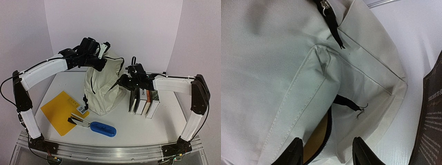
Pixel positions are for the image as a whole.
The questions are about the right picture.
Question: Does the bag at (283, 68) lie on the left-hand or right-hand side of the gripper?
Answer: left

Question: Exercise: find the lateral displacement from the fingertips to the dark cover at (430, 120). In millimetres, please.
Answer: right 162 millimetres

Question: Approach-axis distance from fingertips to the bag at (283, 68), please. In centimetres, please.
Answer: 5.9 centimetres

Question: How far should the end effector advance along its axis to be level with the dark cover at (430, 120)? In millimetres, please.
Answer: 34 millimetres

